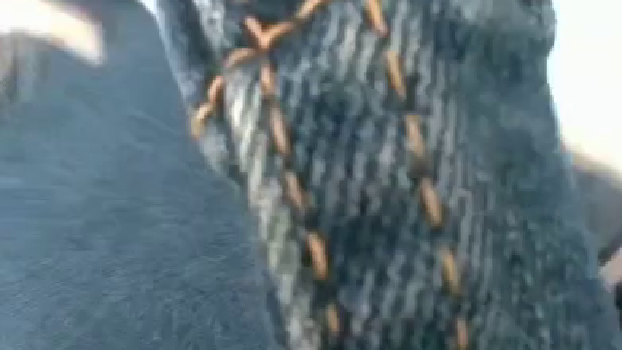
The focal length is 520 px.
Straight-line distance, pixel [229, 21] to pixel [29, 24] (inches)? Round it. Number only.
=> 13
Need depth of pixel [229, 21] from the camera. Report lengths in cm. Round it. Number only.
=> 6
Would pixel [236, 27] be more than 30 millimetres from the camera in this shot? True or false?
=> True
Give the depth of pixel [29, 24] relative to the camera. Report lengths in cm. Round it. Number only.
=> 33
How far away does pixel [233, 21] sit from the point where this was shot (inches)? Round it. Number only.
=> 2
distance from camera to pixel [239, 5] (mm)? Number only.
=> 58
